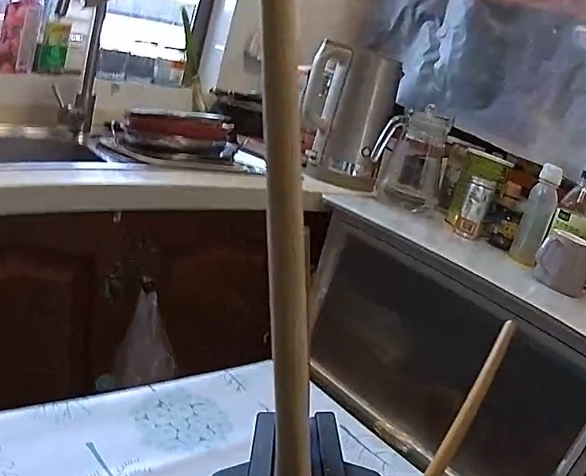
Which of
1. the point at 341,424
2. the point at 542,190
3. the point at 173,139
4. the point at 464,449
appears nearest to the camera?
the point at 341,424

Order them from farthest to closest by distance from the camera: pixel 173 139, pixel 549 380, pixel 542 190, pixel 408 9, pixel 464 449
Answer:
pixel 408 9 > pixel 173 139 > pixel 542 190 > pixel 464 449 > pixel 549 380

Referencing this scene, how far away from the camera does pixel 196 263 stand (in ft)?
2.608

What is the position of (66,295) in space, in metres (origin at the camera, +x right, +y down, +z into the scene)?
(-0.324, 0.076, 0.652)

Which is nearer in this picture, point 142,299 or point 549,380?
point 549,380

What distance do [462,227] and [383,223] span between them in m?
0.176

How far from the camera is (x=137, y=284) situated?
2.399 feet

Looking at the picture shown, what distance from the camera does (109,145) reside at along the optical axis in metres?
0.906

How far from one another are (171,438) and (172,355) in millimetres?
429

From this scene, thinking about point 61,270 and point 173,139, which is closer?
point 61,270

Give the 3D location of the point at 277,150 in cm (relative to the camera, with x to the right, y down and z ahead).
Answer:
(-0.2, -1.3, 7.1)

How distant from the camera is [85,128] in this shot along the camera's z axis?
1007 mm

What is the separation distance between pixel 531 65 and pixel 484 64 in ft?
0.369

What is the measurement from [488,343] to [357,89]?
57.0 cm

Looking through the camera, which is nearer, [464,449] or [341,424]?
[341,424]

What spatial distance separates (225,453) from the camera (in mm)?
357

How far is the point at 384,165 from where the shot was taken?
965 millimetres

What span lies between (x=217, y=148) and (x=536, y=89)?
2.193 ft

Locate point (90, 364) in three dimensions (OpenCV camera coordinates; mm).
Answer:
(-318, 192, 710)

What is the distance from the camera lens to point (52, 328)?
647 mm

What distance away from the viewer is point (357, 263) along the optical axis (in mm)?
868

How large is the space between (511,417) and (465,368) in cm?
10.4

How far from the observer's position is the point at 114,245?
684 millimetres
